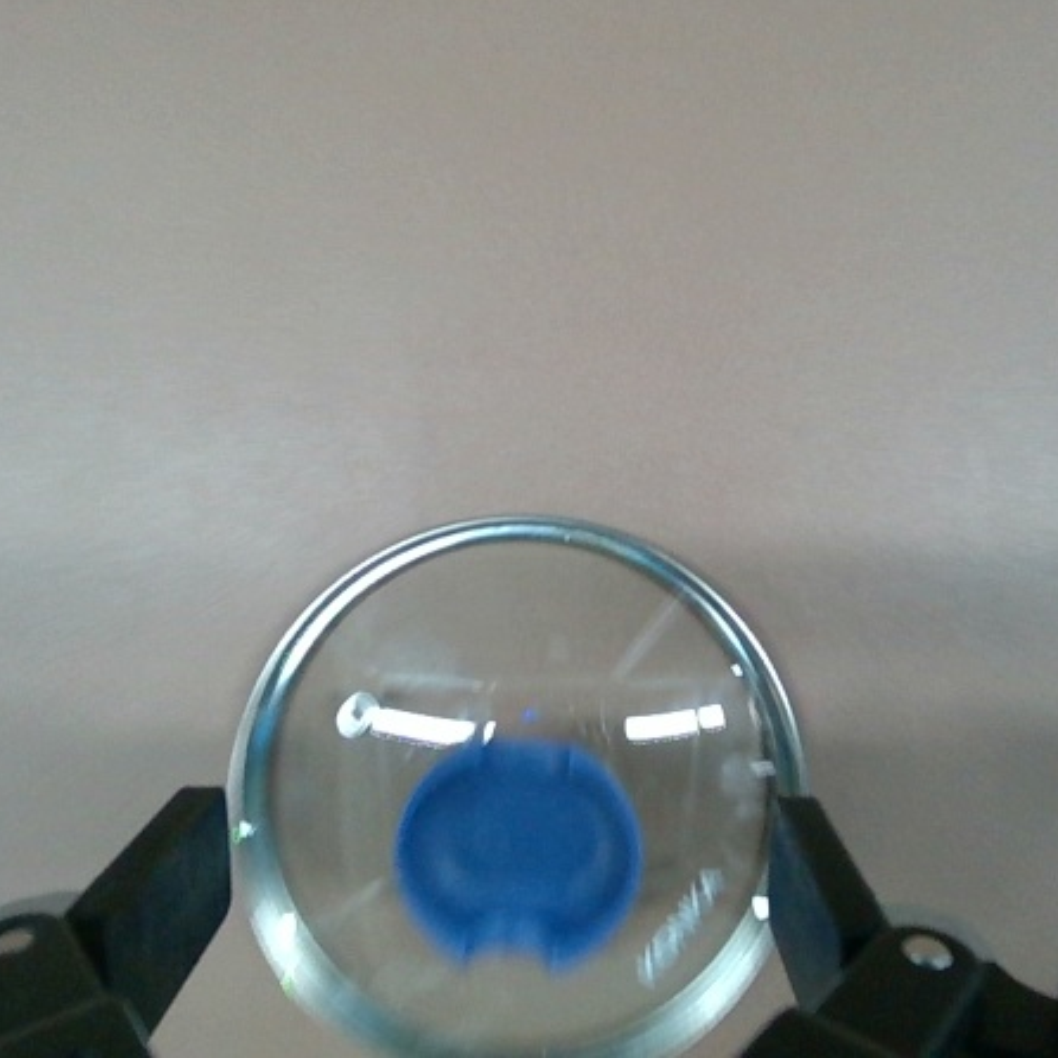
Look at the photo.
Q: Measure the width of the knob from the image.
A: approx. 2.5 in
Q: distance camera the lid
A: approx. 11.3 in
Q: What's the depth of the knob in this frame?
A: approx. 9.1 in
